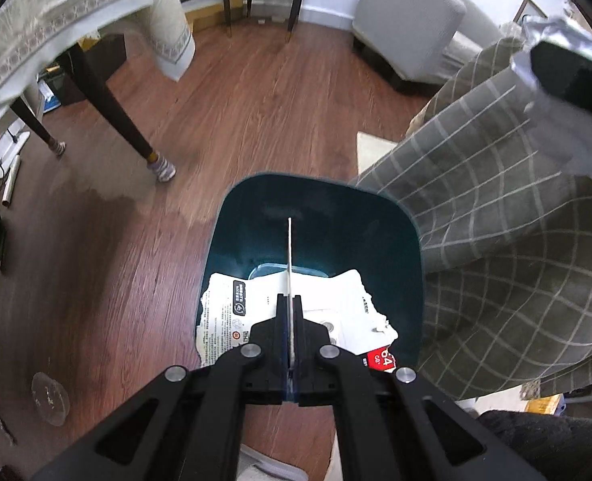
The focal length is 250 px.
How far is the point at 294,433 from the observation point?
0.389 metres

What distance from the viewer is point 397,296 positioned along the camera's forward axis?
0.280 meters

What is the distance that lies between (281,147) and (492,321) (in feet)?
2.004

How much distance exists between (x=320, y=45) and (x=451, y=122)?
1.122 meters

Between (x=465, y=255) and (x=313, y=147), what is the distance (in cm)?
53.0

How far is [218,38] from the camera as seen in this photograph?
87.8cm

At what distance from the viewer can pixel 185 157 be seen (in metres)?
0.583

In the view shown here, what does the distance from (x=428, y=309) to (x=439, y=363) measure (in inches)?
4.34

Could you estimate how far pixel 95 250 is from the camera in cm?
45.5

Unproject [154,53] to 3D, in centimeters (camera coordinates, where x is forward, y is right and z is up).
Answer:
(24.9, -21.3, 28.7)

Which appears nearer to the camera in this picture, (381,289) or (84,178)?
(381,289)

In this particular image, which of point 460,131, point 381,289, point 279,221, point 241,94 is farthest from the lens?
point 241,94

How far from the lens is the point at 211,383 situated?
0.061m

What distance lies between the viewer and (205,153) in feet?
1.957

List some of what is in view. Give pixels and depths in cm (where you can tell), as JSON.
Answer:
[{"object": "wooden floor", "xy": [210, 114], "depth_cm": 65.4}, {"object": "bin", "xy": [315, 230], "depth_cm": 37.4}, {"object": "red scrap", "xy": [383, 361]}, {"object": "thin white card", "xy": [289, 250]}]

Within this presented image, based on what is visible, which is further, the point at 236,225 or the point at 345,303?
the point at 236,225

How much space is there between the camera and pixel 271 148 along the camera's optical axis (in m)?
0.629

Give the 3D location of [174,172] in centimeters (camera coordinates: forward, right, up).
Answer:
(55.6, -30.7, 17.3)
